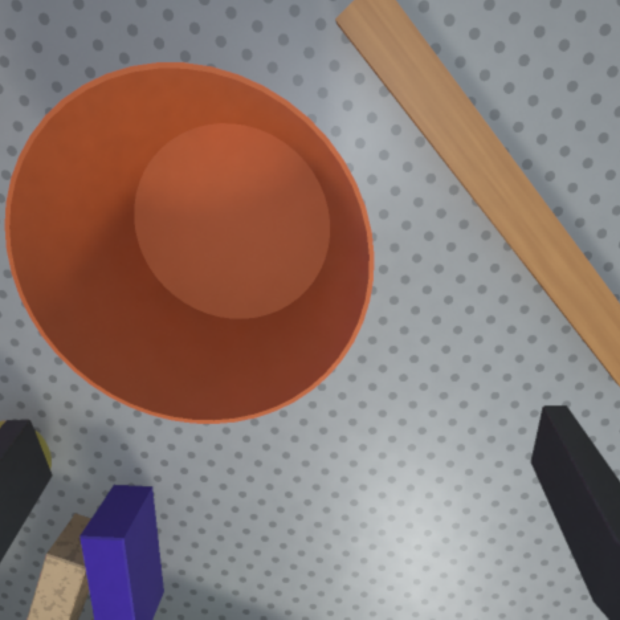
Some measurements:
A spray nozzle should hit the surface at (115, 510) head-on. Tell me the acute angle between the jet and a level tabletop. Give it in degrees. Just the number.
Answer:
0
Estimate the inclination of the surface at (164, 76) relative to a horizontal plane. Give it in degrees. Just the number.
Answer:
79
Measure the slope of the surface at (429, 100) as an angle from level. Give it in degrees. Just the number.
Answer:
0
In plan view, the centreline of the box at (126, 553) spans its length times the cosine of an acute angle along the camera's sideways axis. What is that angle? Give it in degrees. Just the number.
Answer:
89
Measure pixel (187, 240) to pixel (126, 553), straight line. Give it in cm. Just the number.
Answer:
14.3
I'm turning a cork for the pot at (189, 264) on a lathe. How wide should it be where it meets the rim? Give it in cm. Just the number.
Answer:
11.1
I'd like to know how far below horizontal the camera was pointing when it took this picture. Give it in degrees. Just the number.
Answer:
69
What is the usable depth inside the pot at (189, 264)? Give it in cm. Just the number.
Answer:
5.7
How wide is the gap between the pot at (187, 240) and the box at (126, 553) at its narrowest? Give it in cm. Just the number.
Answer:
8.8
